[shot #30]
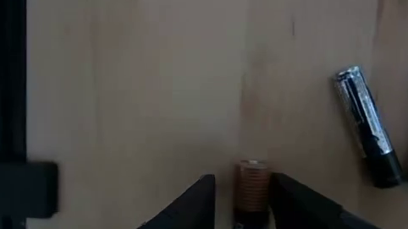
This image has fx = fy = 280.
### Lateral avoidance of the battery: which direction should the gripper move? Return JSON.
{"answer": "left"}

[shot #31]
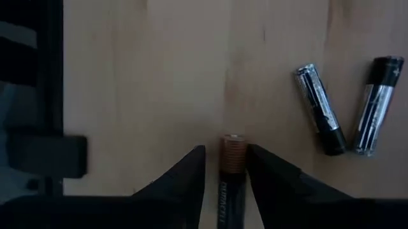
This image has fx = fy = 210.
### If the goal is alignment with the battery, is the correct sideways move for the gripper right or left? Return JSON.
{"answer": "right"}

